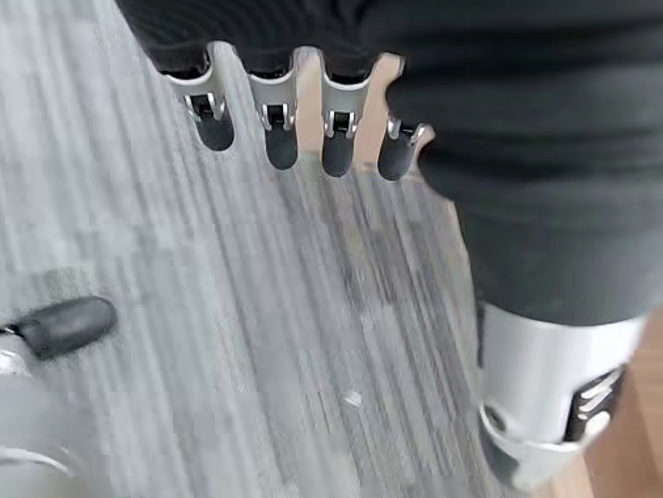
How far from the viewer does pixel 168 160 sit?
628 millimetres

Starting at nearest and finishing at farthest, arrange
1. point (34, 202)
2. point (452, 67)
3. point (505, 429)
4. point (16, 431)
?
point (452, 67) < point (505, 429) < point (16, 431) < point (34, 202)

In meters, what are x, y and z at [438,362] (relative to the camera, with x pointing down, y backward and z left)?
(0.223, -0.814, -0.208)

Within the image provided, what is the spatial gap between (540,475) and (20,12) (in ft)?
2.556

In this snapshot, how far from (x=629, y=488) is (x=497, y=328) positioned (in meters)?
1.145

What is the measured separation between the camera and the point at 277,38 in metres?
0.083

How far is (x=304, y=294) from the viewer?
2.289 feet

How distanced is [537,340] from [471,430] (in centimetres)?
86.0

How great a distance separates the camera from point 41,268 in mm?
530

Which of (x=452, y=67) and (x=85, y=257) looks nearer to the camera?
(x=452, y=67)

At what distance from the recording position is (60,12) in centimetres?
59.3

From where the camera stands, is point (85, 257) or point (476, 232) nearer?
point (476, 232)

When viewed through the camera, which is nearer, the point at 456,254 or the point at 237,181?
the point at 237,181

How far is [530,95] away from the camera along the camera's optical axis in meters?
0.057

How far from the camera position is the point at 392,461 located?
28.62 inches

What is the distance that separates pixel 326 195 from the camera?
75.0cm

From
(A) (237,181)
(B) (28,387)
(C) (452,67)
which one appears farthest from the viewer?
(A) (237,181)

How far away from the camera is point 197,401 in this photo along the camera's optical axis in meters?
0.590

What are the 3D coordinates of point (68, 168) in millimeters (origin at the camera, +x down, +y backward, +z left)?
(-113, -564, 368)

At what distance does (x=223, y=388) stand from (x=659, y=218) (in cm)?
62.6

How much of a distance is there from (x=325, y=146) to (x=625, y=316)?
0.422 feet

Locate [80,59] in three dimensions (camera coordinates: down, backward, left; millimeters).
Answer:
(-275, -595, 366)

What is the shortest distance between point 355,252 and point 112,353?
1.412 ft
